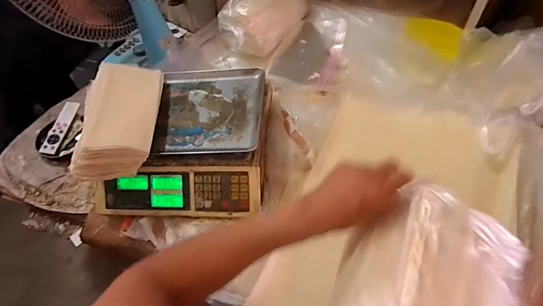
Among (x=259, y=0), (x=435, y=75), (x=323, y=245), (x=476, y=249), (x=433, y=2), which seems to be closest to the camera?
(x=476, y=249)

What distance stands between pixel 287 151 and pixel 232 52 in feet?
1.315

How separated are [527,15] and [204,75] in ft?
3.075

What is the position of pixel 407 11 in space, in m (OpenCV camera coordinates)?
(0.468, -0.487, 1.146)

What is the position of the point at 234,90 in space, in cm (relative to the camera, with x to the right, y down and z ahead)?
(-8.1, -13.5, 72.4)

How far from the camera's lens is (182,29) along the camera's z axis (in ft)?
3.704

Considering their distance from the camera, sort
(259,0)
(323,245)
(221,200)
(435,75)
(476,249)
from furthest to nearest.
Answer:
1. (259,0)
2. (435,75)
3. (221,200)
4. (323,245)
5. (476,249)

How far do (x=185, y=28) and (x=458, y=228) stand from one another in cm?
105.9

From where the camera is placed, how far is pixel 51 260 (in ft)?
3.650

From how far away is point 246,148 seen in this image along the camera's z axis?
2.029ft

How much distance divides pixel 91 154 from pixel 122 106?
116mm

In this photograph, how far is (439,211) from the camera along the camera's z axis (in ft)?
1.025

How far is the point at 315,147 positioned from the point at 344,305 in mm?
454

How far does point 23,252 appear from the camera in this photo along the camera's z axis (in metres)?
1.072

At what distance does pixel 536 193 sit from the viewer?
580mm

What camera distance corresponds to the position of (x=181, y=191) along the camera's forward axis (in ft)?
2.120

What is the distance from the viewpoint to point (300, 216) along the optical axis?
36.6cm

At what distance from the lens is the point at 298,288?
0.515 m

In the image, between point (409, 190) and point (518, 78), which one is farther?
point (518, 78)

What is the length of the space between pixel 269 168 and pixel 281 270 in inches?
8.75

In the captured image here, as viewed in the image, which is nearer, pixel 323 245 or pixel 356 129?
pixel 323 245

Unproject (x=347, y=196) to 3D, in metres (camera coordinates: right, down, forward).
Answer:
(0.080, 0.046, 0.352)
